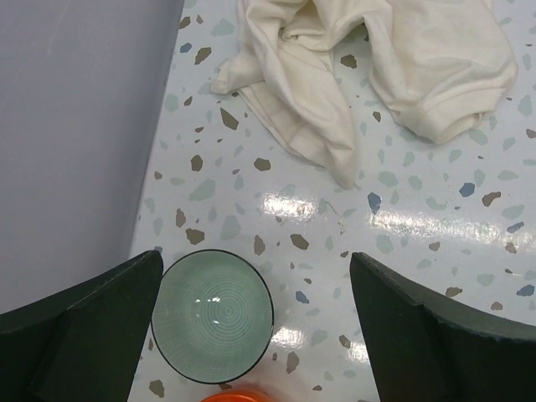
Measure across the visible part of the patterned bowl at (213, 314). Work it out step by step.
Real size ≈ 11.2 cm
Opposite edges: (197, 381), (231, 253)
Size in the image = √((231 - 197)² + (381 - 253)²) = 132 px
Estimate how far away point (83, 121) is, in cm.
32.4
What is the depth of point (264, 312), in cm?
30.2
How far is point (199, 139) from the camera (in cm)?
37.4
